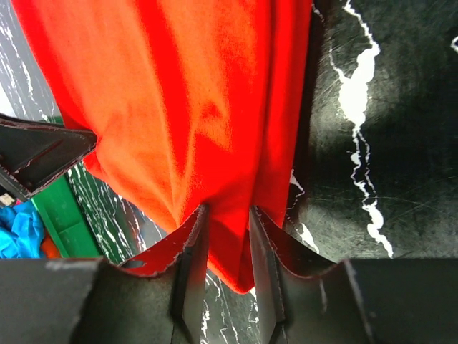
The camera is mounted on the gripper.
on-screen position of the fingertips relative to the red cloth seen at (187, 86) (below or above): Below.
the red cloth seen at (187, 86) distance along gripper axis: 0.042 metres.
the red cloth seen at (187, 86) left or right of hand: Left.
